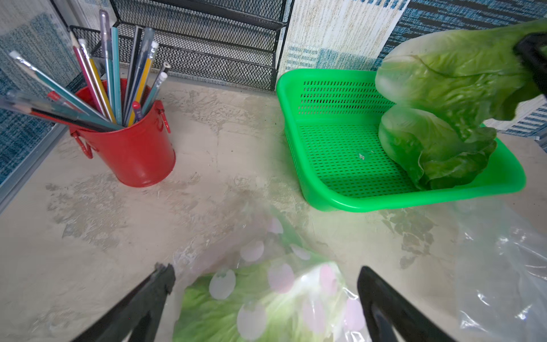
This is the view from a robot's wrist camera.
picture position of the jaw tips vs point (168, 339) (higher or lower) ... higher
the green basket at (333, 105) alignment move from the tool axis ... right by 5.8 inches, then up by 0.5 inches
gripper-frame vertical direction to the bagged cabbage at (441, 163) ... down
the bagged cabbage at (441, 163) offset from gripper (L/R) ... right by 11.1 inches
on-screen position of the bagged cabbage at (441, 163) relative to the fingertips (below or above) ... above
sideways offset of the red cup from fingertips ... left by 6.3 inches
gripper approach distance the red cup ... 6.2 inches
